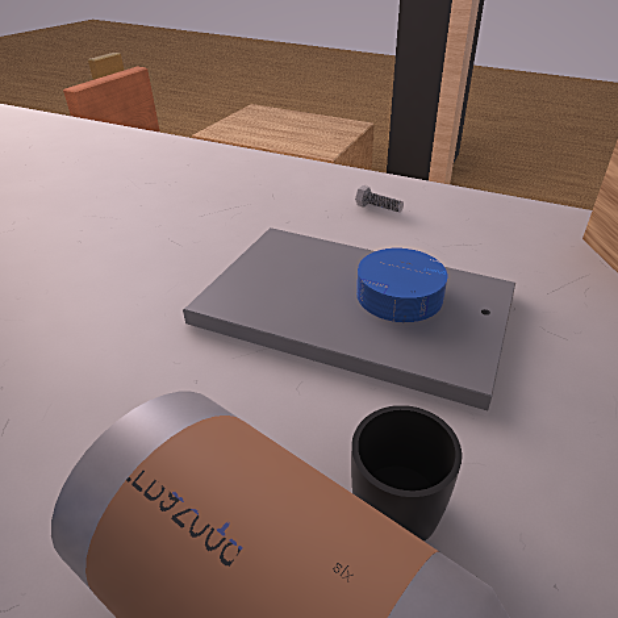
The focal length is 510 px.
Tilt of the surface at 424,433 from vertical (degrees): 2
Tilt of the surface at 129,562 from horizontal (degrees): 50
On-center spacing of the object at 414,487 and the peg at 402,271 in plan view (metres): 0.111
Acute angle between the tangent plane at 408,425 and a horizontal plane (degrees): 89
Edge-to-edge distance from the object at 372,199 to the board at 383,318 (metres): 0.061
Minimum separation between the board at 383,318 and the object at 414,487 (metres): 0.039
